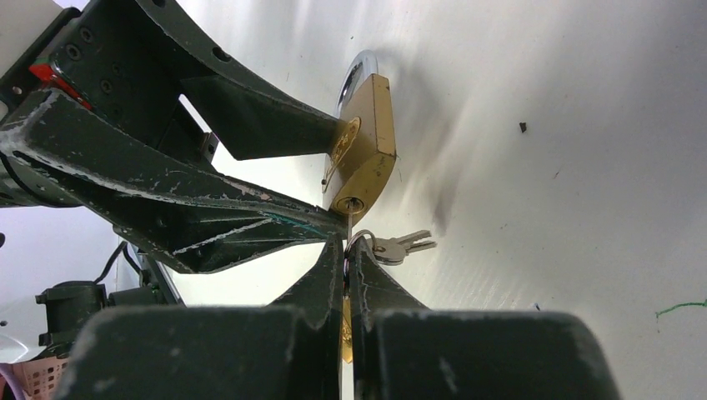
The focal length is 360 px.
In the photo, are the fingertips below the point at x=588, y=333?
no
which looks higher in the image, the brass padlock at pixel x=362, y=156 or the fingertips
the brass padlock at pixel x=362, y=156
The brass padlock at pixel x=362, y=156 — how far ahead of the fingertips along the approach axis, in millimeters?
25mm
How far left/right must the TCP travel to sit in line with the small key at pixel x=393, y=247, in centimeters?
2.0cm to the right
